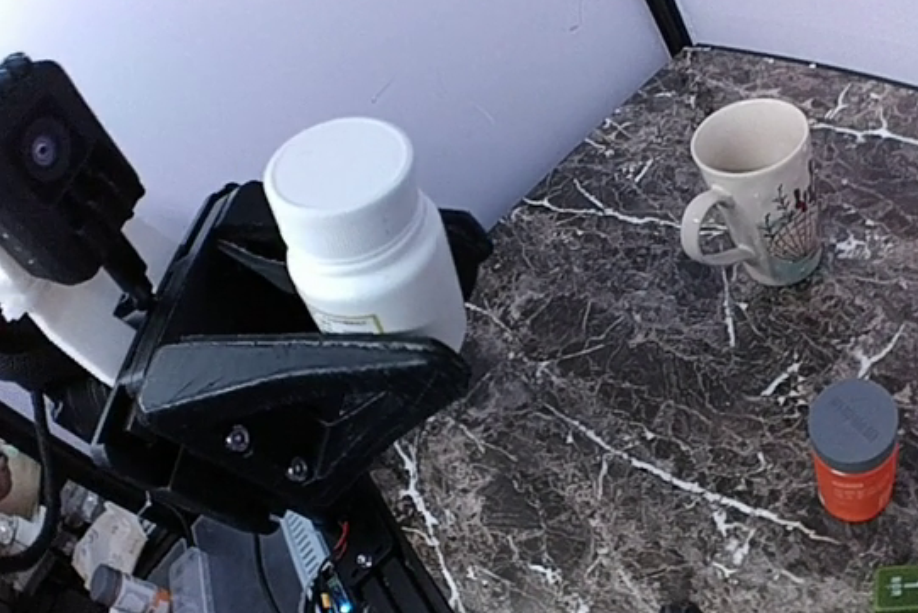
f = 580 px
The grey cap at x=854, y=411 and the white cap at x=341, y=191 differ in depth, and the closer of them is the white cap.
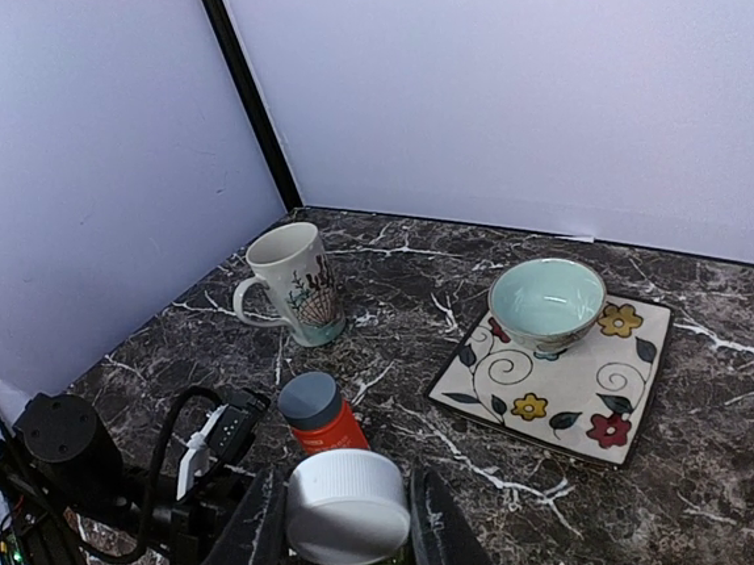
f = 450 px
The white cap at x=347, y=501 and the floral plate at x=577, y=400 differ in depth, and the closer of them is the white cap.
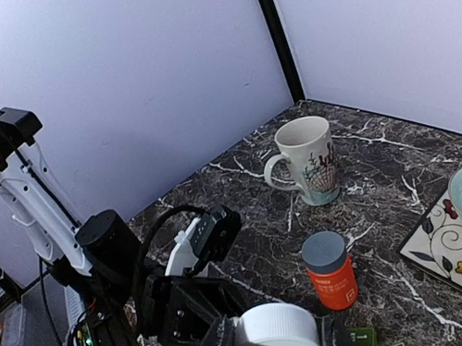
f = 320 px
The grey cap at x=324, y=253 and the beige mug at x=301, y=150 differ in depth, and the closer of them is the grey cap.
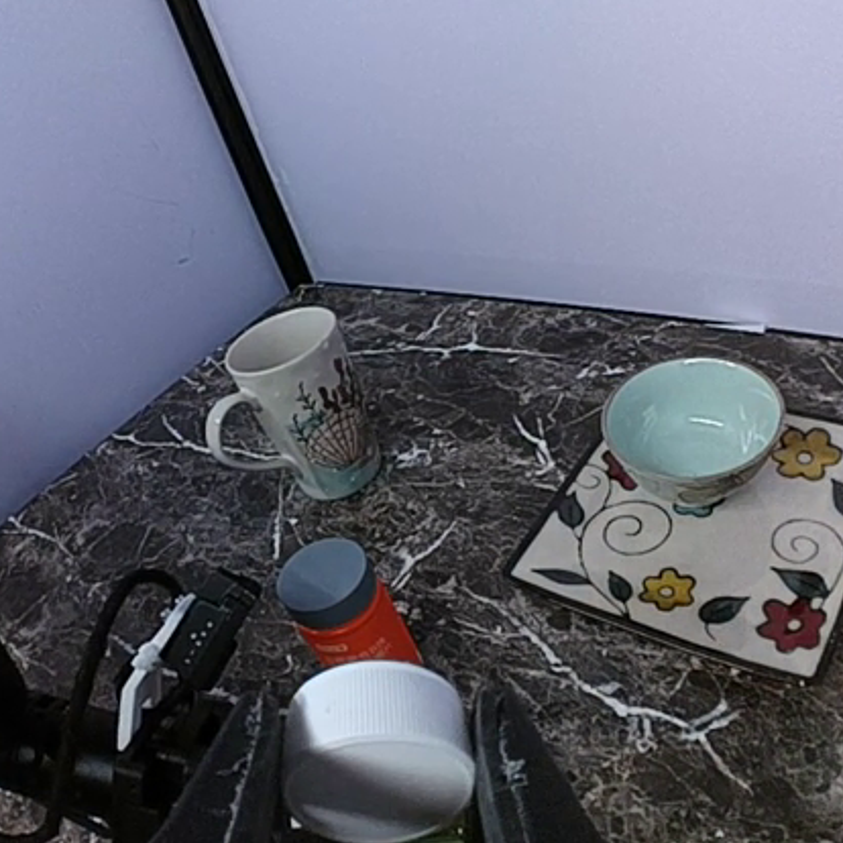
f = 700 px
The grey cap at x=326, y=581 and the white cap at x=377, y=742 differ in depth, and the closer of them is the white cap.
